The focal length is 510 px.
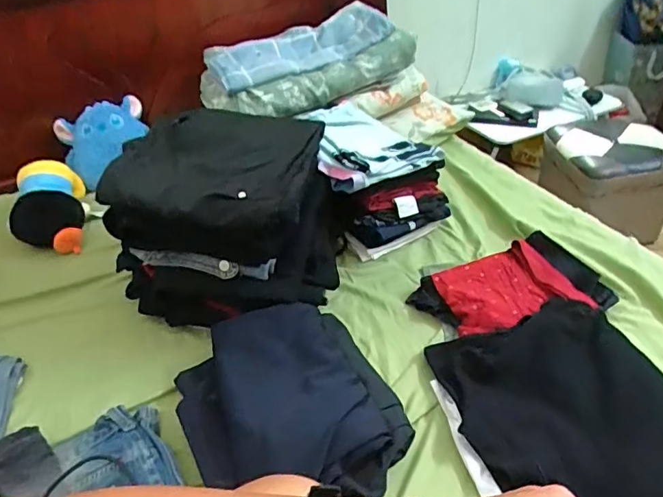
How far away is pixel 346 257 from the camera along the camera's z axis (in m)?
1.01

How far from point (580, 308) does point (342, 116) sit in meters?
0.58

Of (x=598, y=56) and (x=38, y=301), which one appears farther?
(x=598, y=56)

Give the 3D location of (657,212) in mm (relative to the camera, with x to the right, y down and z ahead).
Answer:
(1024, -112, 1611)

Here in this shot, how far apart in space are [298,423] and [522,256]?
0.49 metres

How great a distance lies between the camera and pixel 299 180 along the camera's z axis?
2.483 ft

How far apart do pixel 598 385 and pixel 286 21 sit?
1319 millimetres

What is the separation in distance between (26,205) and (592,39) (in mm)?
2300

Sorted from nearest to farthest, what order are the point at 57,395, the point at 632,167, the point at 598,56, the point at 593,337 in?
the point at 593,337, the point at 57,395, the point at 632,167, the point at 598,56

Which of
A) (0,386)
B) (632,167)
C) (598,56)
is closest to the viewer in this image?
(0,386)

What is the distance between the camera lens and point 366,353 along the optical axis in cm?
83.4

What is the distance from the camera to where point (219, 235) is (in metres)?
0.75

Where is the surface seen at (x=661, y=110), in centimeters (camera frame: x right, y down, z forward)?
(137.3, -57.2, 212.8)

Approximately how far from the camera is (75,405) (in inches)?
34.25

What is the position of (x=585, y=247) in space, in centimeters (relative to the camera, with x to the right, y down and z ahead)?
(46.1, -0.2, 93.1)

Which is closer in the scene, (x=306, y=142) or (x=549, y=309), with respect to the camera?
(x=549, y=309)

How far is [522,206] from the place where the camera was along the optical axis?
3.671 feet

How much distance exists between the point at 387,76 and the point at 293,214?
0.62 meters

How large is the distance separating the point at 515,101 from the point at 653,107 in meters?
0.75

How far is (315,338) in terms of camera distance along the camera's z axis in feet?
2.51

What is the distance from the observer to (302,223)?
772 mm

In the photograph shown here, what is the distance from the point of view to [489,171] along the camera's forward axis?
3.772 ft

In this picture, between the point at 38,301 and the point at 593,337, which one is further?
the point at 38,301
